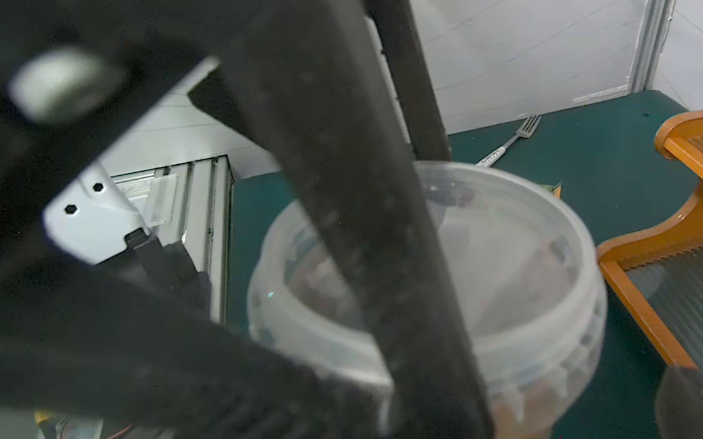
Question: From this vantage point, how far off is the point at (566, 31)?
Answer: Approximately 64.5 cm

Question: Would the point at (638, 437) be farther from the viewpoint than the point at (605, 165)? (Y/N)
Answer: N

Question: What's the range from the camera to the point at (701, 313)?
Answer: Approximately 42.5 cm

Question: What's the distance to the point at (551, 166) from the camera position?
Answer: Approximately 62.6 cm

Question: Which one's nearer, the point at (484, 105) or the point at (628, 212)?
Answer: The point at (628, 212)

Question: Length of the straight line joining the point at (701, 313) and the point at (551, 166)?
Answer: Approximately 26.5 cm

